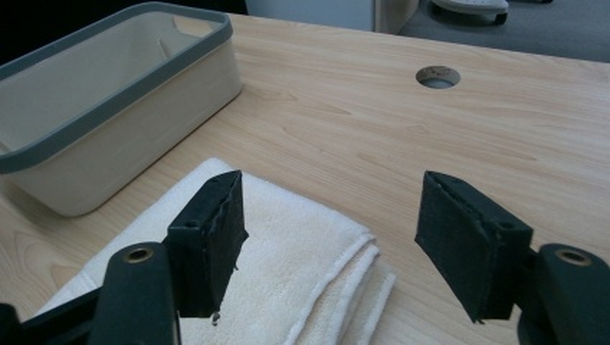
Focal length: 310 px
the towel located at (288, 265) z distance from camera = 182 mm
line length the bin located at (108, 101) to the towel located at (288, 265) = 207 mm
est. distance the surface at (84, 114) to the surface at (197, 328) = 196 mm
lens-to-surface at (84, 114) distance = 249 mm
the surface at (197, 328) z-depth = 167 mm
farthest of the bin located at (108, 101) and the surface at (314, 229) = the bin located at (108, 101)
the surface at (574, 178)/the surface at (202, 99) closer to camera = the surface at (574, 178)
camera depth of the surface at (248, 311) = 172 mm
